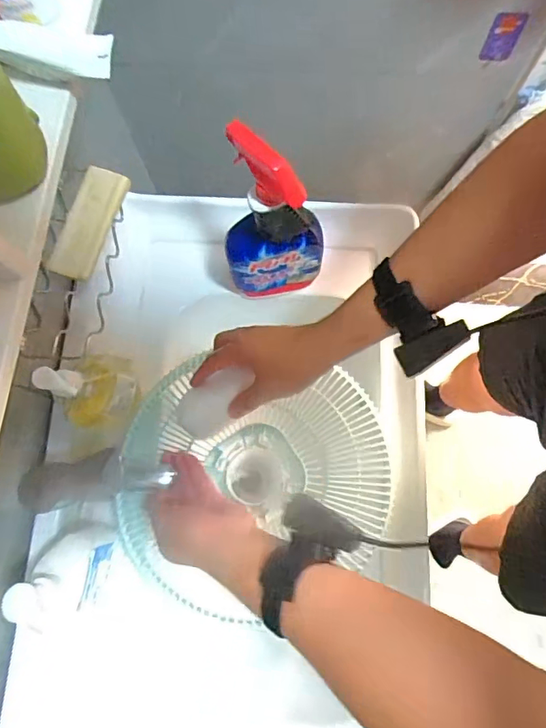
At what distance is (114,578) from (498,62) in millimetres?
874

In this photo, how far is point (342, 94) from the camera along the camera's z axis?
0.731m

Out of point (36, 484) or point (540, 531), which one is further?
point (540, 531)

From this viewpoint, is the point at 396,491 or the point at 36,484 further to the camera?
the point at 396,491

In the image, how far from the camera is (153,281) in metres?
0.712

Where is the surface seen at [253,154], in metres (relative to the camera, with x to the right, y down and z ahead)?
(-0.019, -0.205, 0.460)

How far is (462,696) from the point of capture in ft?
0.978

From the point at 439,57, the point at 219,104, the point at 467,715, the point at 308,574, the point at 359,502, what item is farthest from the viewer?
the point at 219,104

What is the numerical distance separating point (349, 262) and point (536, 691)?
56.2 centimetres

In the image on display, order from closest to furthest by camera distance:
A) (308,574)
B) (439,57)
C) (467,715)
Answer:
(467,715) < (308,574) < (439,57)

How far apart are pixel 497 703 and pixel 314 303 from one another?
0.525 m

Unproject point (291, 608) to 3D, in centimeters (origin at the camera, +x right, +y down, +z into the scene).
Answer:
(1.6, 19.8, 40.7)

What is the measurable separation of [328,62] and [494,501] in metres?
1.017

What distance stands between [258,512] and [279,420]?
0.112m

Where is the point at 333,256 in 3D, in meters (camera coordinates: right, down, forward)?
(0.093, -0.166, 0.728)

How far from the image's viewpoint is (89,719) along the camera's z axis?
2.045ft

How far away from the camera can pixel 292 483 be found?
59.6 centimetres

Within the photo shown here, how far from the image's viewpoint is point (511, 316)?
0.732m

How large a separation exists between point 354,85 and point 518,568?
2.441 feet

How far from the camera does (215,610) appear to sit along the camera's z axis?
620 millimetres

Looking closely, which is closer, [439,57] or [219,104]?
[439,57]

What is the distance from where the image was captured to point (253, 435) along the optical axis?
60.6cm

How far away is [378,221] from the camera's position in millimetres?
708
